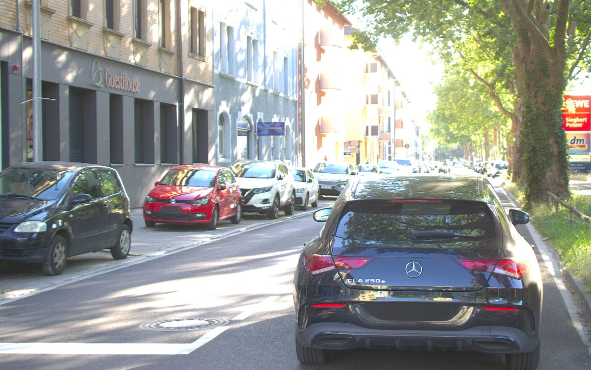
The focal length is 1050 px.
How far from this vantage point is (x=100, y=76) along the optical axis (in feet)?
91.9

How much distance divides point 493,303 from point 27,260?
9175 mm

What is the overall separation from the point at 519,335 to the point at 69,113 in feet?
68.3

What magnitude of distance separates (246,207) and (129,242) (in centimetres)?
951

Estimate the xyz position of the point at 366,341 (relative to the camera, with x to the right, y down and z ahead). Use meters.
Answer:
(0.47, 1.01, 6.72)

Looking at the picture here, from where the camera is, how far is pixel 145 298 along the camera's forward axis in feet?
40.1

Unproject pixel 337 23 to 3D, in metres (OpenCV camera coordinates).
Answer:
(3.04, -10.74, 72.48)

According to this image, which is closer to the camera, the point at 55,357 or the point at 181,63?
the point at 55,357

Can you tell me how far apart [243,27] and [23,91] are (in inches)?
851

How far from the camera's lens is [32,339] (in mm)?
9520

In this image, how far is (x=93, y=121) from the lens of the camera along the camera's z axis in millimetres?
28488

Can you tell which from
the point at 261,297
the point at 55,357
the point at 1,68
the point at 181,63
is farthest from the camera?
the point at 181,63

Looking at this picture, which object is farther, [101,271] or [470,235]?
[101,271]

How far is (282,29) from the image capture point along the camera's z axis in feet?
172

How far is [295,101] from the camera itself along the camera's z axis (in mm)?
55898

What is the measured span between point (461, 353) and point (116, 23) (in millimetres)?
24840

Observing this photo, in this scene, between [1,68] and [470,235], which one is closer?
[470,235]

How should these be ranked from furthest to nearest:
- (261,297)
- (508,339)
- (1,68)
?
1. (1,68)
2. (261,297)
3. (508,339)

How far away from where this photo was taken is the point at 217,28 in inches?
1561

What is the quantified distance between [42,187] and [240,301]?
6145mm

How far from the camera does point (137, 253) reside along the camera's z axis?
58.6ft

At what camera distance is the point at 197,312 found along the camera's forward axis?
11.0 metres

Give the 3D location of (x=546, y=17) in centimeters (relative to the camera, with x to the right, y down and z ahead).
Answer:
(741, -477, 3093)
